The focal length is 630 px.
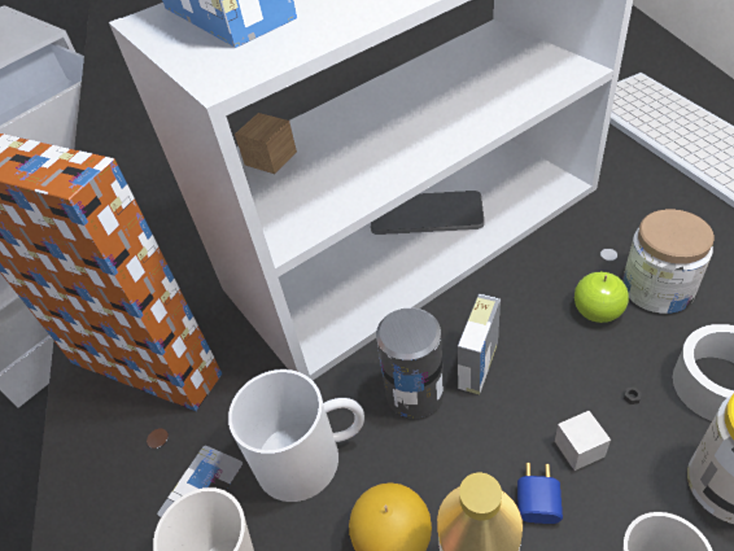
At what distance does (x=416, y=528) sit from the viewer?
566 millimetres

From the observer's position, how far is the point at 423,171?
688mm

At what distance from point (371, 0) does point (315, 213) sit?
0.213 metres

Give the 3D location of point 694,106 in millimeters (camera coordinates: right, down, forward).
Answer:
(524, -270, 1007)

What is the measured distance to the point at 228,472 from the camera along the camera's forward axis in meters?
0.689

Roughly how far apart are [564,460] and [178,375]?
1.387 feet

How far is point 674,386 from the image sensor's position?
0.695m

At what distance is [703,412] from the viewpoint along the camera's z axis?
0.665 meters

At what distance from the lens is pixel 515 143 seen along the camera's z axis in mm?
1004

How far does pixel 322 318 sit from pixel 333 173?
198mm

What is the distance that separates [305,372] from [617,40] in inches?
21.35

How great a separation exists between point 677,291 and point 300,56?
19.89 inches

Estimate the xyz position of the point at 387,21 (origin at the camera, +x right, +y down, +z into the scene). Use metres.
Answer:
(0.017, -0.216, 0.536)

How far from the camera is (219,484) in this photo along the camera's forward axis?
681mm

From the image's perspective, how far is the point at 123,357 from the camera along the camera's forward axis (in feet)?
2.356

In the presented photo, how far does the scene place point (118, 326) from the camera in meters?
0.657

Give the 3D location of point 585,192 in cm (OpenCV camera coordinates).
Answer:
(31.7, -12.0, 91.4)
